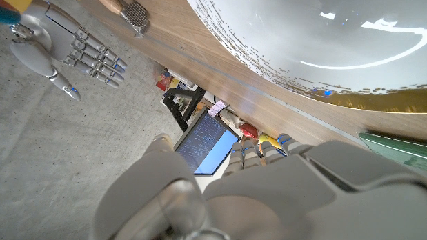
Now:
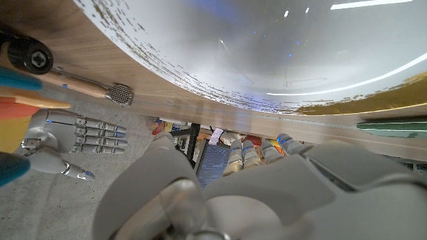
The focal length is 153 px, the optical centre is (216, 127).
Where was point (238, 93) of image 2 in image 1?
[256, 51]
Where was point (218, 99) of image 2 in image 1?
[233, 52]
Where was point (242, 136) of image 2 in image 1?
[241, 122]
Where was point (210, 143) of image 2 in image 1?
[209, 112]
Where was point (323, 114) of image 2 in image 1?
[334, 103]
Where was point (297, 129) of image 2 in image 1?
[299, 125]
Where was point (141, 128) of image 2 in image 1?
[146, 75]
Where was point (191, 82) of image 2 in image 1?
[213, 17]
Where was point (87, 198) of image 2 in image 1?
[77, 120]
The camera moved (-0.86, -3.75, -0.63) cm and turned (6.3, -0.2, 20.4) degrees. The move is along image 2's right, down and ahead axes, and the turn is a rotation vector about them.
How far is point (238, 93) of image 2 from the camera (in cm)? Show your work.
Same point in image 1: (256, 51)
Lens distortion: small, but non-square pixels can throw off triangulation
Depth ≈ 21.5 cm
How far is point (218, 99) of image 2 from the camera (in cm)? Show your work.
Same point in image 1: (233, 52)
Lens distortion: small, but non-square pixels can throw off triangulation
Depth ≈ 23.1 cm
